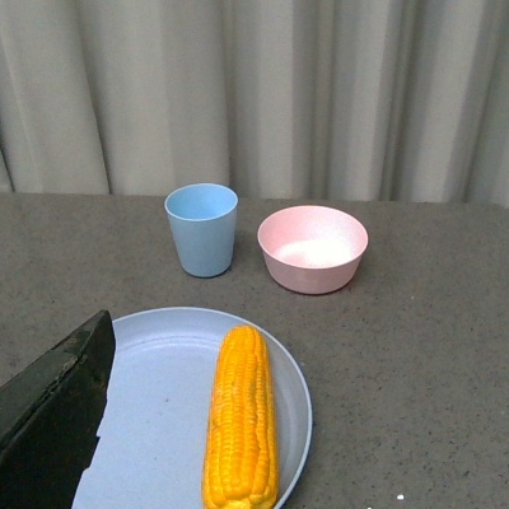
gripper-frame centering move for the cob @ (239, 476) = 1.1 inches to the left, 8.8 inches down
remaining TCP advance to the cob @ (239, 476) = 4.2 inches
